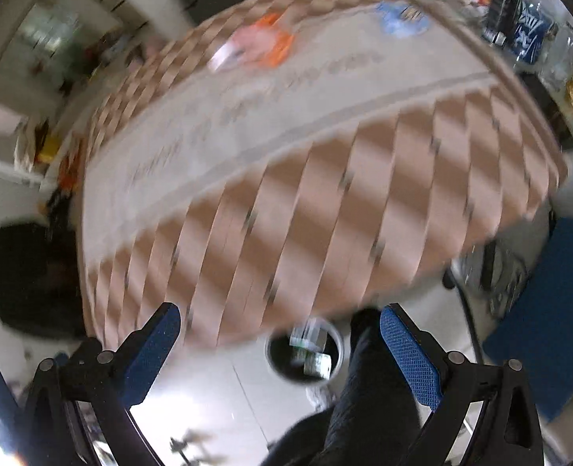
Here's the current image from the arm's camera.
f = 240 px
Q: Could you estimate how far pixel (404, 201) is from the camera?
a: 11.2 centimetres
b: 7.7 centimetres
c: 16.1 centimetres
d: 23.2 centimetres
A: d: 23.2 centimetres
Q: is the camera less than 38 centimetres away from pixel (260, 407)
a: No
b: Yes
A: a: No
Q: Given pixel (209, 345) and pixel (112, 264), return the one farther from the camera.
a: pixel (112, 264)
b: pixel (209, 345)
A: a: pixel (112, 264)
